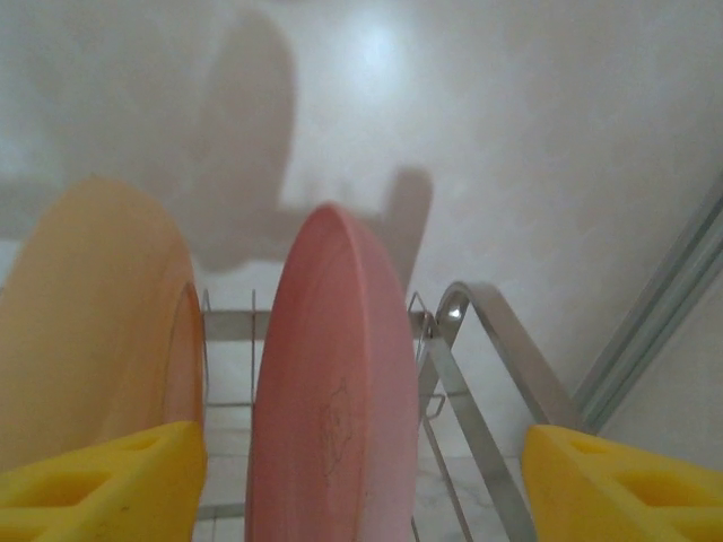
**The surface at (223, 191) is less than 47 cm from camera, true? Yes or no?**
Yes.

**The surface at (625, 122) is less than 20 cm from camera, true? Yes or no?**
No.

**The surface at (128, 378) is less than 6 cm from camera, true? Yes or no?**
No.

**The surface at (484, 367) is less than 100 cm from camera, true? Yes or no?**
Yes.

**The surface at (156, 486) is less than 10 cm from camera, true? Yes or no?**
Yes.

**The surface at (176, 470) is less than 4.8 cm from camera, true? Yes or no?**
No.

